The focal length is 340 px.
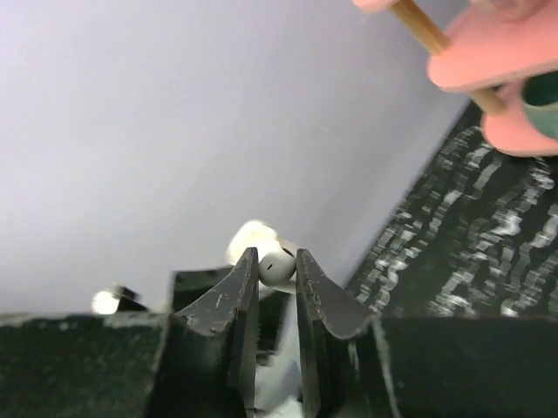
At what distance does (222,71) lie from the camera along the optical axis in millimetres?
591

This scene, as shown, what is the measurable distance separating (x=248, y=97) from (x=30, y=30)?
1.103 ft

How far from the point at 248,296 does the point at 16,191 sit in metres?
0.638

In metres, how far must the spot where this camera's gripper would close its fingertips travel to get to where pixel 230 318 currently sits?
0.072

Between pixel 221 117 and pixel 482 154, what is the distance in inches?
18.84

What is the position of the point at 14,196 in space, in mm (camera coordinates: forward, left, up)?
(565, 449, 27)

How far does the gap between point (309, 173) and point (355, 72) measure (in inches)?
8.42

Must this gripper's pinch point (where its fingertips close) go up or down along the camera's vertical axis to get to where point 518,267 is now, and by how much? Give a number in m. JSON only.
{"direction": "down", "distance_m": 0.058}

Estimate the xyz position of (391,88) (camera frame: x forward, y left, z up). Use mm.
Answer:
(689, -222, 252)

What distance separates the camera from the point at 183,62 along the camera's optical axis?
568 mm

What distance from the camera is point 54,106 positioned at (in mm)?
537

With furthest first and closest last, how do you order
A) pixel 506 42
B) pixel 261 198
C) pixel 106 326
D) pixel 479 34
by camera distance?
pixel 261 198, pixel 479 34, pixel 506 42, pixel 106 326

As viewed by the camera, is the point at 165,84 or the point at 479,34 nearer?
the point at 479,34

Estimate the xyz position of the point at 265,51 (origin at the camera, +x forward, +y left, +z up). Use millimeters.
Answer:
(599, 30, 284)

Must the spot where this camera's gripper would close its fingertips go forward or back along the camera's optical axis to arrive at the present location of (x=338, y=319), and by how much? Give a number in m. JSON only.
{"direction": "back", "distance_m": 0.073}

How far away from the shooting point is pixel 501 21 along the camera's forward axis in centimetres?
43.7

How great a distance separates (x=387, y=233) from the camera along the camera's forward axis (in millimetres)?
720

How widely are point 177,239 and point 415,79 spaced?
0.580 meters

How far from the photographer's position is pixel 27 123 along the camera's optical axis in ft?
1.755

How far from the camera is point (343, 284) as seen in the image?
2.516 feet

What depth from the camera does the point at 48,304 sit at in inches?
25.18

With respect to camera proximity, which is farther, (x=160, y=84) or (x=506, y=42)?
(x=160, y=84)

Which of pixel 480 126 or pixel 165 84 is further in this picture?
pixel 480 126

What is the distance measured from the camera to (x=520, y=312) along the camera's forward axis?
449mm

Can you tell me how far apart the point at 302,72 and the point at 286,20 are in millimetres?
90

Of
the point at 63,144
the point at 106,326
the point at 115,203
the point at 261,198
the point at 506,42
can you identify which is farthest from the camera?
the point at 261,198

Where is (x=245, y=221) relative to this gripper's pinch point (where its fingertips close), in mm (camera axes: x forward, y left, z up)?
(545, 73, 1)
